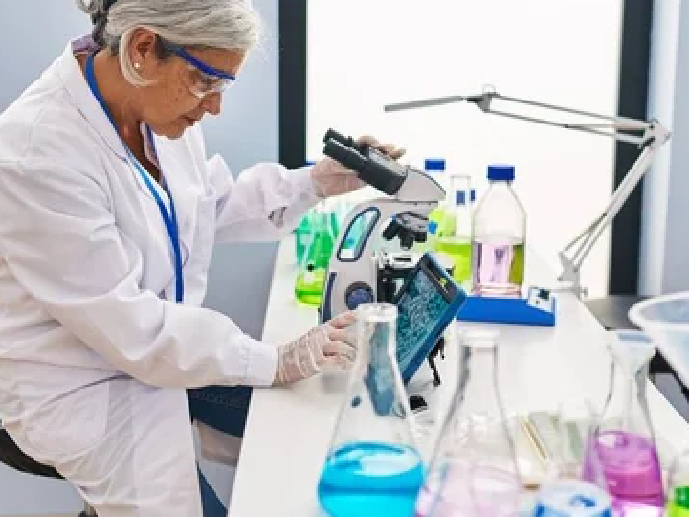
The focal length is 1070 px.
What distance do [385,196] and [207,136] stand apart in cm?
79

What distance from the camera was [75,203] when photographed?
1.63 m

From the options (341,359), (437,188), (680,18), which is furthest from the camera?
(680,18)

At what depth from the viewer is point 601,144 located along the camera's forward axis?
2883mm

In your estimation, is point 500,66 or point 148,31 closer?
point 148,31

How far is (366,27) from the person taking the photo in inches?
109

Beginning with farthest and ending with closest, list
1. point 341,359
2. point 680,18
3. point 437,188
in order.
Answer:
point 680,18 → point 437,188 → point 341,359

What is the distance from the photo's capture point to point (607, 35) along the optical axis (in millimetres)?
2804

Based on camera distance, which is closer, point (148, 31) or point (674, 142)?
point (148, 31)

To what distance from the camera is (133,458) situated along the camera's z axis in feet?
5.57

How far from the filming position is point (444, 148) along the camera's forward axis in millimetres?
2848

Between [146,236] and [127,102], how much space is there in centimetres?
23

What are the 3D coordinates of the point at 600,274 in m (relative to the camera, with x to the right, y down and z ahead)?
(0.71, 0.04, 2.94)

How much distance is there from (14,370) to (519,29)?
1639mm

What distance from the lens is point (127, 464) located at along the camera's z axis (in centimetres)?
169

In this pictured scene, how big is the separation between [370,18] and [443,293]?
137 centimetres

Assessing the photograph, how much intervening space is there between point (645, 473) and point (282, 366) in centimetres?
66

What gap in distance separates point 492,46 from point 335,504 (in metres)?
1.82

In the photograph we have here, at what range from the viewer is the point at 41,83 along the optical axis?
69.5 inches

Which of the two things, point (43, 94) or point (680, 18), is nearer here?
point (43, 94)

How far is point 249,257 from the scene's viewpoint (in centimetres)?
272

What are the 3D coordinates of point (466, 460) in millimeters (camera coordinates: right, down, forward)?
(123, 203, 1080)

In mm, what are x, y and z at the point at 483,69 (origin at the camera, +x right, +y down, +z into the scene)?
(366, -498, 2799)
